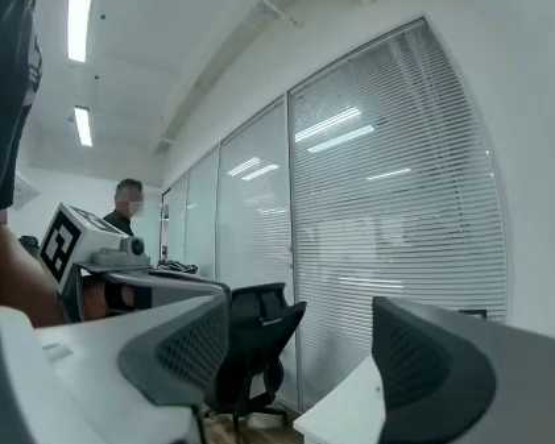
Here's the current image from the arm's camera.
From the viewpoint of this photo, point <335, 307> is 42.5 in away.
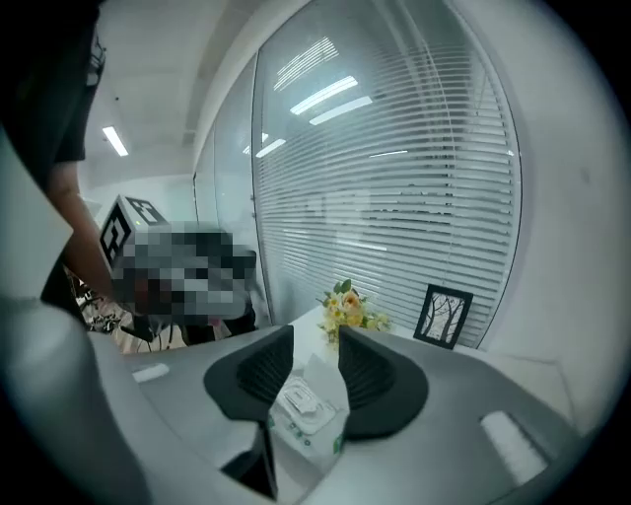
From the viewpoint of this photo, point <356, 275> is 20.9 in away.
